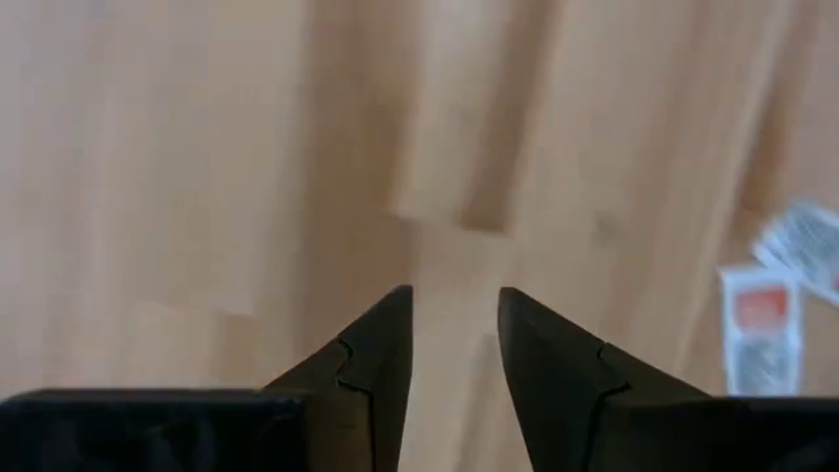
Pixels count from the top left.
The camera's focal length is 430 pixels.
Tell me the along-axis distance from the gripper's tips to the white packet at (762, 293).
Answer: The white packet at (762, 293) is 6.0 centimetres ahead.
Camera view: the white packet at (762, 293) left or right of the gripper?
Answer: From what I can see, right.
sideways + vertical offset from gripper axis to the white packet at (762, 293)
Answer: Move the gripper 13.1 centimetres to the right and 2.5 centimetres down.
